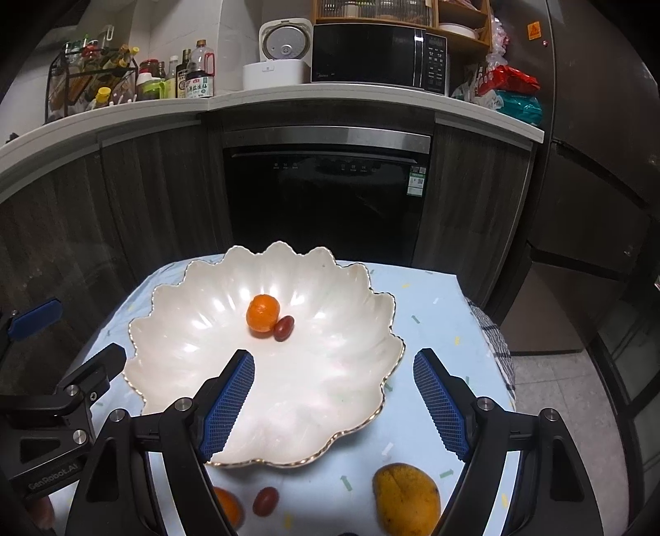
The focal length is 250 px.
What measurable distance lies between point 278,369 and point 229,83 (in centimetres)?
98.5

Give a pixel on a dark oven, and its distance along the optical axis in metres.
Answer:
[326, 198], 0.696 metres

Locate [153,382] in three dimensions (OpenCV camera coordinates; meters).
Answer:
(-0.177, 0.097, 0.190)

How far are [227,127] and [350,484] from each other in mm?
814

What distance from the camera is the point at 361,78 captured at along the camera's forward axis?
608mm

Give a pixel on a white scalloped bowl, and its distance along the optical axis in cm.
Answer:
(173, 342), 25.1 cm

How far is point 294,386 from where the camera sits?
9.48 inches

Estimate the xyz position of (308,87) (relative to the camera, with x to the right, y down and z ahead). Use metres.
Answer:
(-0.063, -0.482, 0.486)

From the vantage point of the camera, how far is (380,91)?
47.6 centimetres

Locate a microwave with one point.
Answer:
(378, 56)

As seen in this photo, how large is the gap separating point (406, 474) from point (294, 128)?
722mm

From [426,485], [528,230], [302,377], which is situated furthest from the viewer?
[528,230]

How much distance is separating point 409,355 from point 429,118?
22.90 inches

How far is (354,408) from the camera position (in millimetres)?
196

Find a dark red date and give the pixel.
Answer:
[284,328]

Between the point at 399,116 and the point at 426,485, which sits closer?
the point at 426,485

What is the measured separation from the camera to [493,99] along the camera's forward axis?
1.596ft

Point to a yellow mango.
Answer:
[406,499]

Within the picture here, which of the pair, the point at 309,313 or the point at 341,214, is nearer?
the point at 309,313

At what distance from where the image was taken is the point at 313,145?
23.84 inches

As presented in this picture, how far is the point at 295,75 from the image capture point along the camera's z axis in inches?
26.75

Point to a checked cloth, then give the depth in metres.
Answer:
(495,351), 0.277 metres

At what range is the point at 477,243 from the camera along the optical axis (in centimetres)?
70.6
